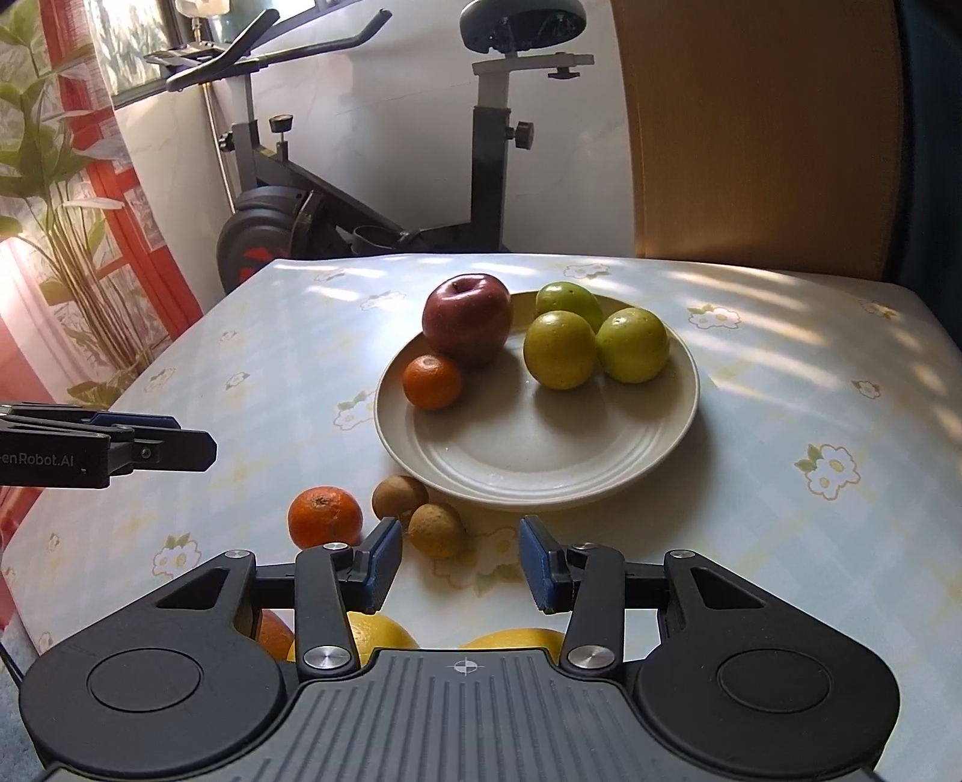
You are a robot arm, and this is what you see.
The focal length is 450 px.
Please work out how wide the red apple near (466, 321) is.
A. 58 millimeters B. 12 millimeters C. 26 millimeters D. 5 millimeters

A. 58 millimeters

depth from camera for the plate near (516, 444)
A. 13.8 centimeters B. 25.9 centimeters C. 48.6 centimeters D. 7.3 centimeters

B. 25.9 centimeters

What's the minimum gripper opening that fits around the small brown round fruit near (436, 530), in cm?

2.6 centimeters.

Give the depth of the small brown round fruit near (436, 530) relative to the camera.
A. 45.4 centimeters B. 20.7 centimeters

B. 20.7 centimeters

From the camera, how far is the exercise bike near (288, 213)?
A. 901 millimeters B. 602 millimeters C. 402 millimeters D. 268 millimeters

A. 901 millimeters

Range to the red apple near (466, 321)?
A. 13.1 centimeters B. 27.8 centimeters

B. 27.8 centimeters

